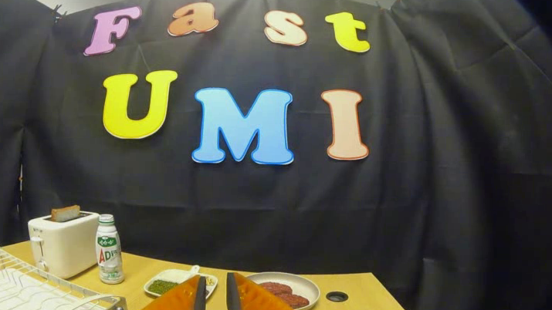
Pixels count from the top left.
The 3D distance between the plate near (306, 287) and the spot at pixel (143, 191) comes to 63.7 centimeters.
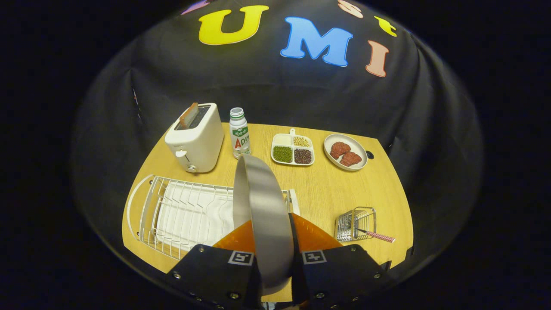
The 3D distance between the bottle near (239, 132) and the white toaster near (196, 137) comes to 12.2 centimeters.
